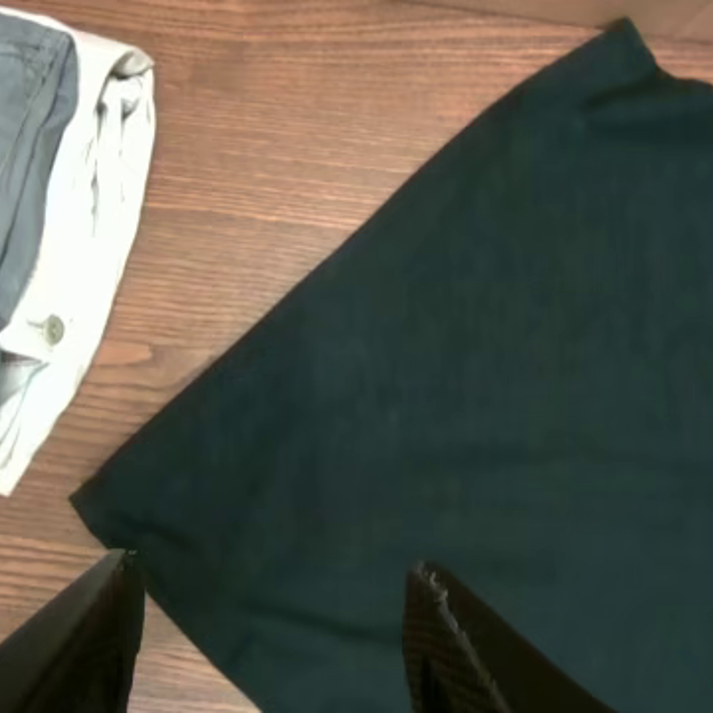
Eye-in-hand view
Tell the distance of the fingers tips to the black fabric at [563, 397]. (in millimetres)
roughly 353 mm
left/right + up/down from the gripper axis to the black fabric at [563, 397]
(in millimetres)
right: 178 mm and down: 125 mm
